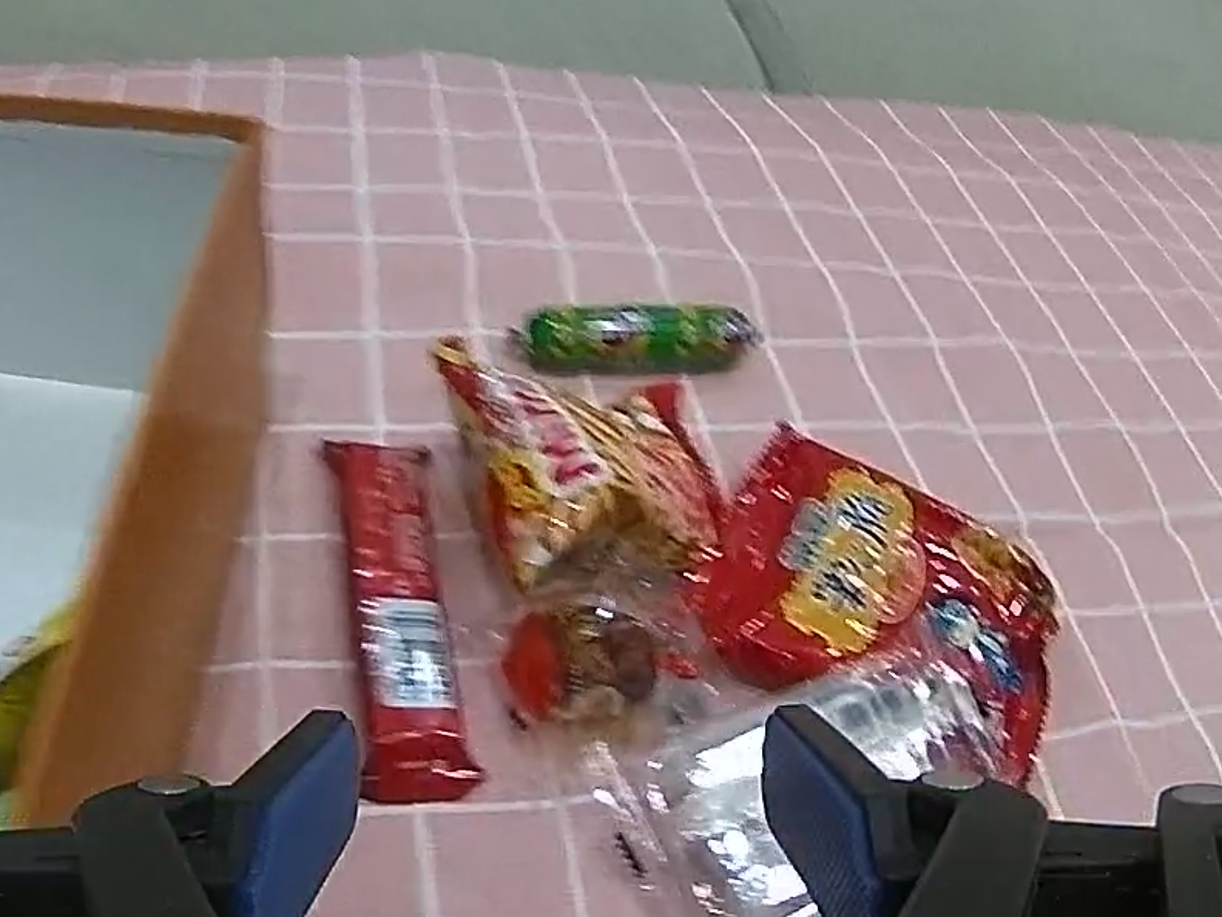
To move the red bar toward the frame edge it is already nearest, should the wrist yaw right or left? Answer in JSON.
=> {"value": "right"}
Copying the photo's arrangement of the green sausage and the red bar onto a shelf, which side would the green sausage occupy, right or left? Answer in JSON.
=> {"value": "right"}
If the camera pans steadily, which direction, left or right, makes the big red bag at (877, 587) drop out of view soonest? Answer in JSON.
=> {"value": "left"}
